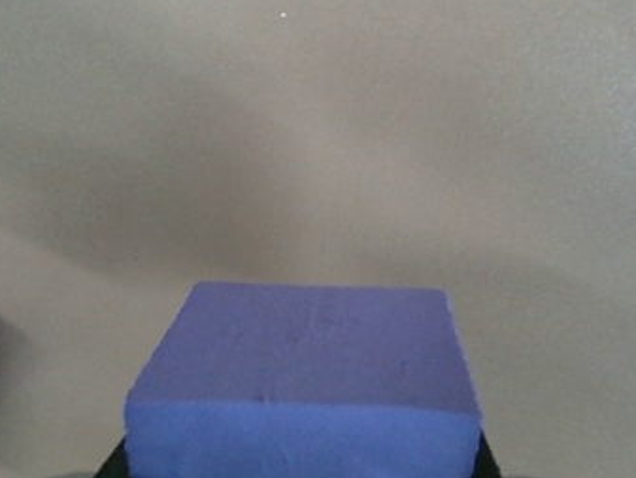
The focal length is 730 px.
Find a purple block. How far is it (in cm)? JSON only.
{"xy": [304, 418], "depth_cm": 11.7}
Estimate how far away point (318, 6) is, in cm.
24.1
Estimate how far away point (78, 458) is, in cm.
29.5
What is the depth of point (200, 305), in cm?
15.4
